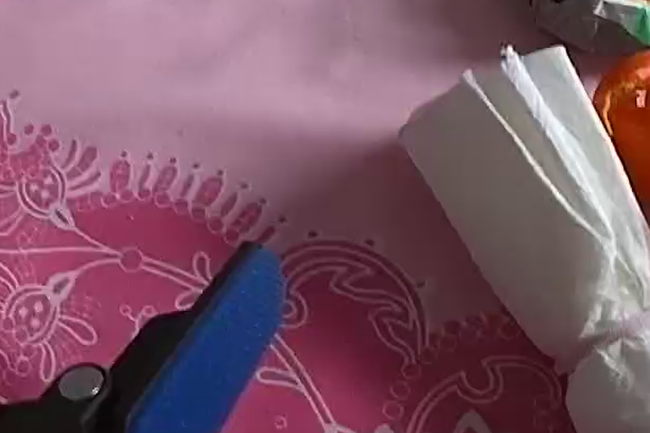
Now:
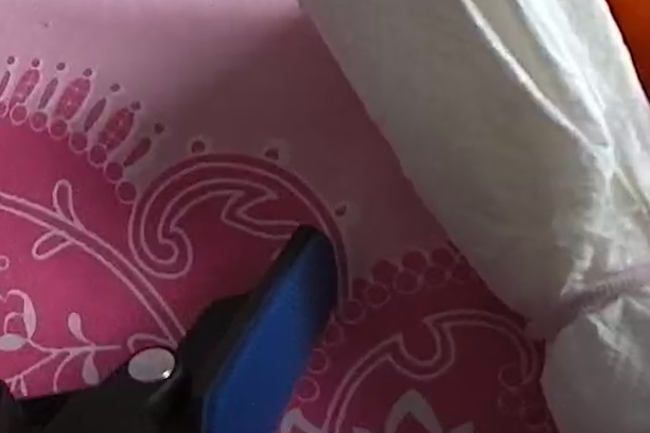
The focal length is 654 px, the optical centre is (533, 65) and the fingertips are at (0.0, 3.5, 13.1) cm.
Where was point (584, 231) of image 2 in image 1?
[595, 294]
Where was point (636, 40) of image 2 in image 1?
[633, 169]
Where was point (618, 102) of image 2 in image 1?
[619, 211]
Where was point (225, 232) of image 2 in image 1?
[332, 297]
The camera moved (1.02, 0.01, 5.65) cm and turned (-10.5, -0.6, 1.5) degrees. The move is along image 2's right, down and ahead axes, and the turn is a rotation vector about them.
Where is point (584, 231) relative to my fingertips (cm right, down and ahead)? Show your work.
In image 1: (595, 294)
Lens distortion: too large to triangulate
Depth ≈ 9.9 cm
Right of the camera = (x − centre x) × depth / focal length = (584 − 533) × 9.9 / 654 = 0.8 cm
Down from the camera = (y − centre y) × depth / focal length = (231 − 65) × 9.9 / 654 = 2.5 cm
Offset = (right, down, depth) − fingertips = (0.8, 2.5, 9.9) − (0.0, 3.5, 13.1) = (0.8, -1.0, -3.2) cm
If I closed now, would that point be between the fingertips? maybe
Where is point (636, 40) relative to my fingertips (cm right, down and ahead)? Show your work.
In image 1: (633, 169)
Lens distortion: small
Corrected for the turn = (633, 169) rotated by (10.5, 0.6, -1.5) degrees = (640, 46)
Disparity in y = 46 − 40 = 6 px, too small to triangulate
Depth ≈ 14.2 cm
Right of the camera = (x − centre x) × depth / focal length = (636 − 533) × 14.2 / 654 = 2.2 cm
Down from the camera = (y − centre y) × depth / focal length = (40 − 65) × 14.2 / 654 = -0.5 cm
Offset = (right, down, depth) − fingertips = (2.2, -0.5, 14.2) − (0.0, 3.5, 13.1) = (2.2, -4.0, 1.1) cm
If I closed now, would that point be between the fingertips? no
